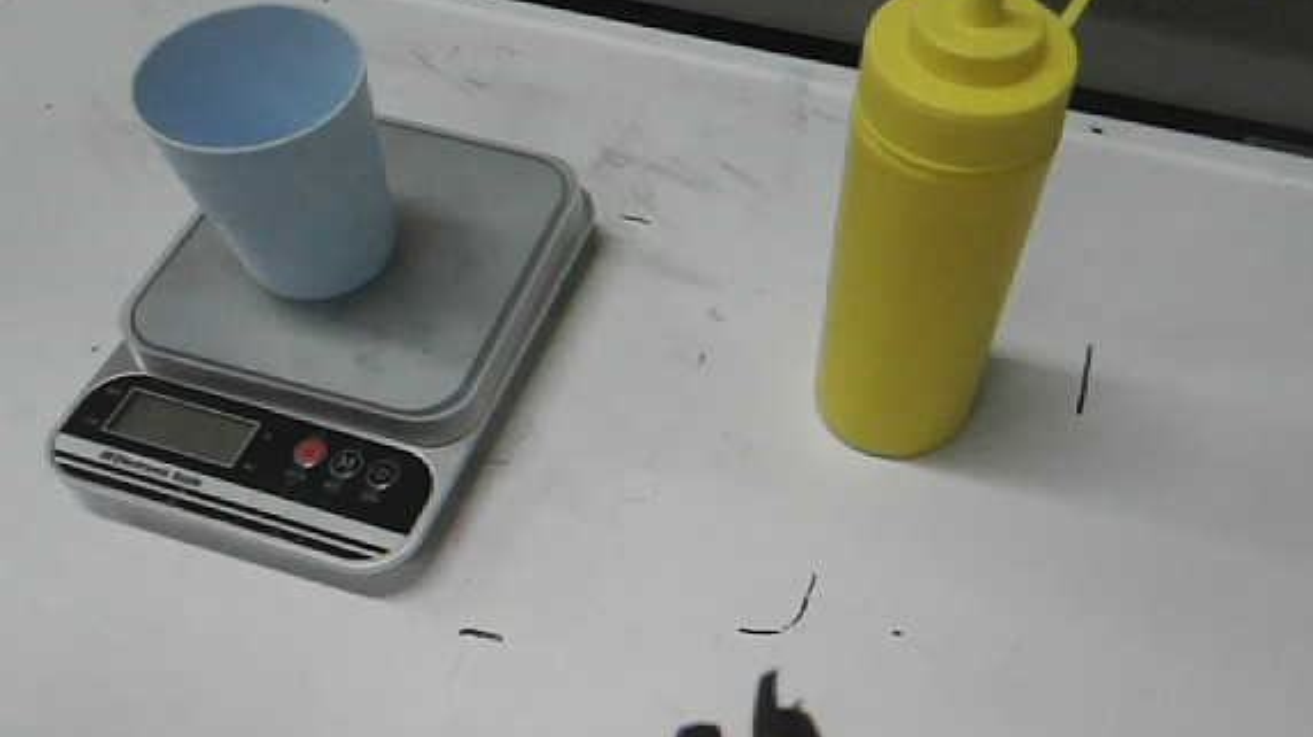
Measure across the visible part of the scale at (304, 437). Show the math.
Real size ≈ 14.8 cm
Opposite edges: (170, 246), (491, 426)
Size in the image = √((491 − 170)² + (426 − 246)²) = 368 px
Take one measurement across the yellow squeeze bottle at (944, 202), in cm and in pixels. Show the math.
Real size ≈ 5.8 cm
Opposite edges: (844, 177), (1028, 223)
Size in the image = √((1028 − 844)² + (223 − 177)²) = 190 px
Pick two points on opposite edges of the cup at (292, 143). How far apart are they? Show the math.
Real size ≈ 6.9 cm
Opposite edges: (195, 201), (371, 97)
Size in the image = √((371 − 195)² + (201 − 97)²) = 204 px
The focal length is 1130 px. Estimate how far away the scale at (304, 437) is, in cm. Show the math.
Distance from the camera = focal length × real size / size in the image = 1130 × 14.8 / 368 = 45.4 cm
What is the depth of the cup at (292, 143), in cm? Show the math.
Distance from the camera = focal length × real size / size in the image = 1130 × 6.9 / 204 = 38.2 cm
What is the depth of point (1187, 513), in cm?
43.5
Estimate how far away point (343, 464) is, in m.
0.412
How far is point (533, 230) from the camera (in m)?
0.457
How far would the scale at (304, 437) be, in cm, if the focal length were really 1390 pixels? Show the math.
Distance from the camera = focal length × real size / size in the image = 1390 × 14.8 / 368 = 55.9 cm
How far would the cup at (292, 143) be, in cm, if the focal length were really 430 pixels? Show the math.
Distance from the camera = focal length × real size / size in the image = 430 × 6.9 / 204 = 14.5 cm
